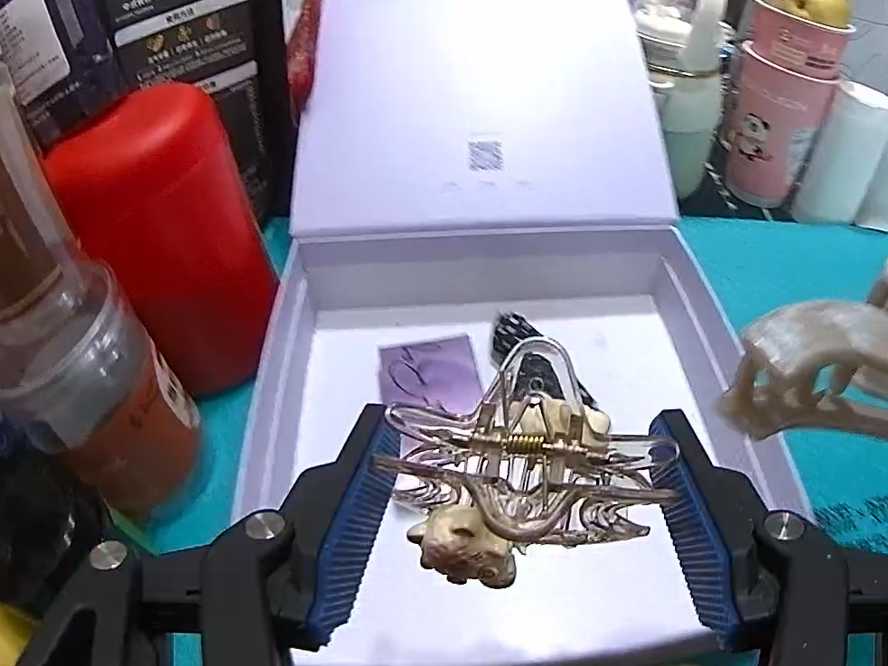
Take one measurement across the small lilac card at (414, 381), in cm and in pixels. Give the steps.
Real size ≈ 5.1 cm
Edge pixels: (379, 387), (477, 372)
Apparent size = √((477 − 379)² + (387 − 372)²) = 99 px
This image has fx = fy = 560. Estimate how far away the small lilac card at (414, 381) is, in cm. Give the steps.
Depth = focal length × real size / apparent size = 560 × 5.1 / 99 = 28.8 cm
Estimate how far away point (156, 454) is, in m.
0.202
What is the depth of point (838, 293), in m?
0.360
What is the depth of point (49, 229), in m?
0.157
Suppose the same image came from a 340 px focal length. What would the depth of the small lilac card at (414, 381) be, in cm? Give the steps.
Depth = focal length × real size / apparent size = 340 × 5.1 / 99 = 17.5 cm
